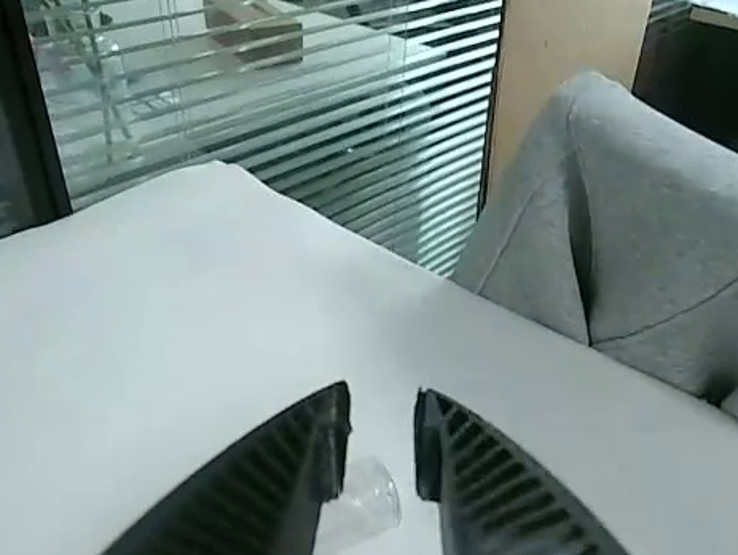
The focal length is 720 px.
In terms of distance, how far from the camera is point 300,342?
1.768 ft

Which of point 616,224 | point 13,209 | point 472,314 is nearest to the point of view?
point 616,224

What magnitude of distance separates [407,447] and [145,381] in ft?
0.624

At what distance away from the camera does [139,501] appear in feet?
1.412

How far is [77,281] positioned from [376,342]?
10.06 inches

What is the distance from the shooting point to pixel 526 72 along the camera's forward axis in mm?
1038

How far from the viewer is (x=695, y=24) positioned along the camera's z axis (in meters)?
1.264

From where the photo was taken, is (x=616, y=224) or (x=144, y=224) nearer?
(x=616, y=224)

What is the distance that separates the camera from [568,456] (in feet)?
1.461

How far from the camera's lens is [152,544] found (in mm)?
89

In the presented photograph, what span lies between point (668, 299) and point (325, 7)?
57.3cm

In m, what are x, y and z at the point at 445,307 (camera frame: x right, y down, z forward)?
(0.061, 0.024, 0.569)

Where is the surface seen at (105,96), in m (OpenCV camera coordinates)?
(-0.256, -0.177, 0.726)

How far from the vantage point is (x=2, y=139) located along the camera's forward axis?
662 mm

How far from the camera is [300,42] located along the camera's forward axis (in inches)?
33.27

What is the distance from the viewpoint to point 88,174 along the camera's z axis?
750mm

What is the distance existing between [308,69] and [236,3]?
0.407 feet

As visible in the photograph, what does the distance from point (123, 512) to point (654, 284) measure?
346mm

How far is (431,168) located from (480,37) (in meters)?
0.198

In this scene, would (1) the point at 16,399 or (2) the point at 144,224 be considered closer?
(1) the point at 16,399

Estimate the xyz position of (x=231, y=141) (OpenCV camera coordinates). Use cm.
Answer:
(-15.8, -15.7, 84.6)

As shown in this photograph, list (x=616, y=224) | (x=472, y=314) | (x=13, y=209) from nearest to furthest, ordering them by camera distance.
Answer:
(x=616, y=224), (x=472, y=314), (x=13, y=209)

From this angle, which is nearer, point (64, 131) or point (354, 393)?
point (354, 393)
